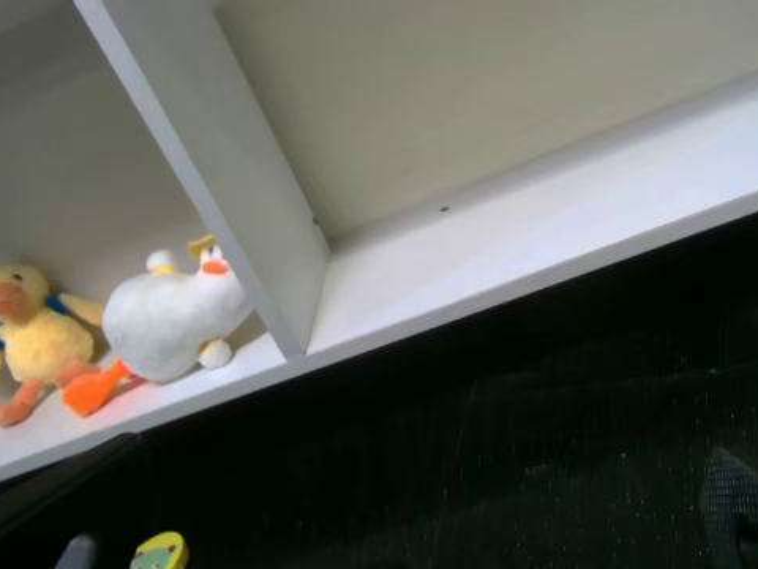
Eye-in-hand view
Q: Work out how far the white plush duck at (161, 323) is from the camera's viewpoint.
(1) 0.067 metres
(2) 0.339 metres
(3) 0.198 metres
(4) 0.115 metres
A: (2) 0.339 metres
